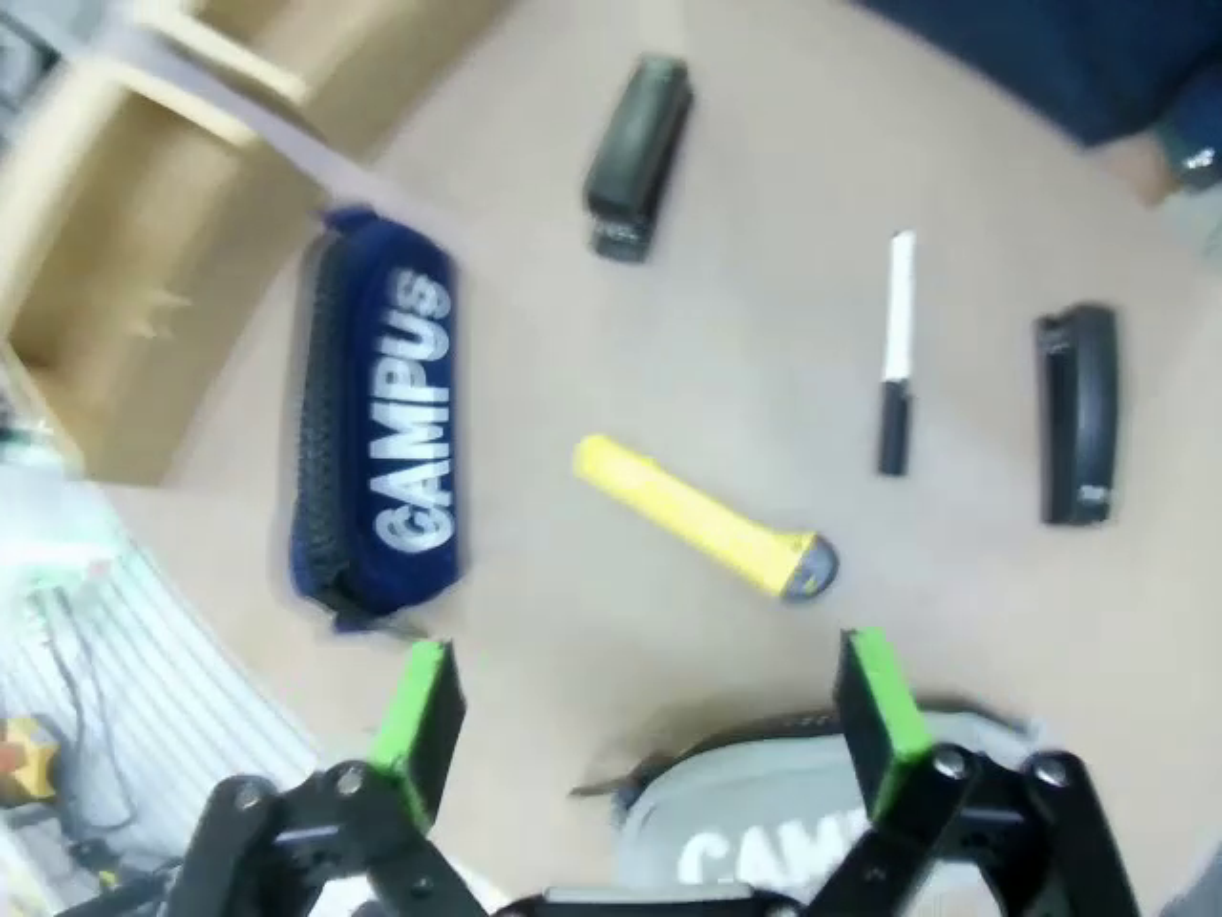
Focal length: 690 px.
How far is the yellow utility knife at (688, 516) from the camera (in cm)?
36.1
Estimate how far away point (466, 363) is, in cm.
38.6
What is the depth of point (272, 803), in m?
0.09
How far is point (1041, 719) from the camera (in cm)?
31.1
